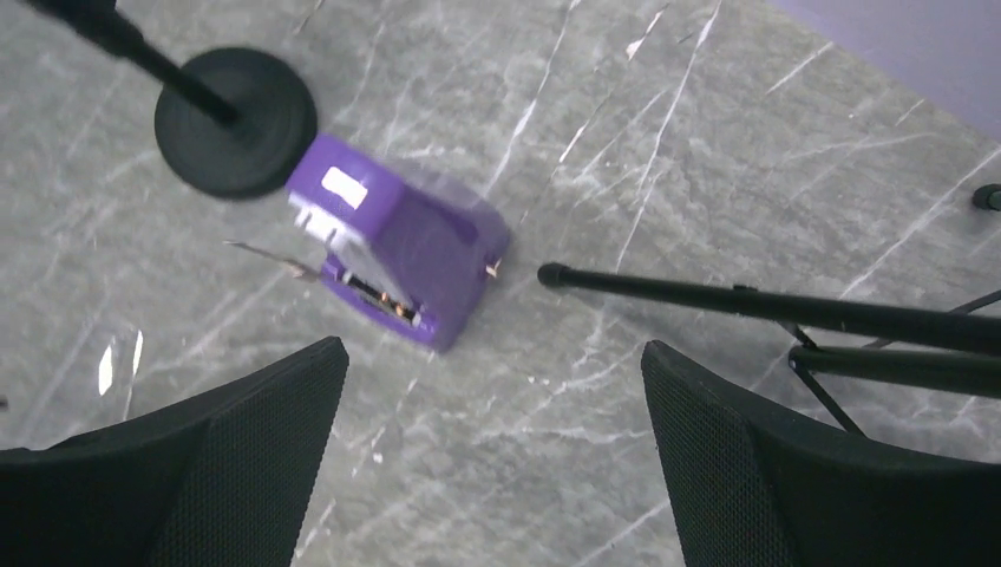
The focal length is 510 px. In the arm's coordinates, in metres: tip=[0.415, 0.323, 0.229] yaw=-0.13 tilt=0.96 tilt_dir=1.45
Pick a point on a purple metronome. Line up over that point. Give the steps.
Purple metronome: pixel (414, 236)
Spot straight below the gripper: (505, 335)
Gap right in the picture ≈ -0.034 m
Gap up in the picture ≈ 0.042 m
Picture right, in the arm's axes = (cos(yaw), sin(yaw)) = (cos(-0.13), sin(-0.13)) = (0.992, -0.130)
Picture up, in the arm's axes = (-sin(yaw), cos(yaw)) = (0.130, 0.992)
Move = gap right · picture right + gap up · picture up = -0.034 · (0.992, -0.130) + 0.042 · (0.130, 0.992) = (-0.028, 0.046) m
Goal = tip + move = (0.415, 0.323) + (-0.028, 0.046) = (0.387, 0.369) m
Length of the move = √((-0.028)² + 0.046²) = 0.054 m
Lined up to begin with (within 0.02 m)? 0.054 ≥ 0.02, so no
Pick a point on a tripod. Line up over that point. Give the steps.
Tripod: pixel (957, 369)
Spot straight below the gripper: (505, 335)
Gap right in the picture ≈ 0.206 m
Gap up in the picture ≈ -0.012 m
Picture right, in the arm's axes = (cos(yaw), sin(yaw)) = (cos(-0.13), sin(-0.13)) = (0.992, -0.130)
Picture up, in the arm's axes = (-sin(yaw), cos(yaw)) = (0.130, 0.992)
Move = gap right · picture right + gap up · picture up = 0.206 · (0.992, -0.130) + (-0.012) · (0.130, 0.992) = (0.203, -0.039) m
Goal = tip + move = (0.415, 0.323) + (0.203, -0.039) = (0.618, 0.284) m
Length of the move = √(0.203² + (-0.039)²) = 0.207 m
Lined up to begin with (within 0.02 m)? 0.207 ≥ 0.02, so no
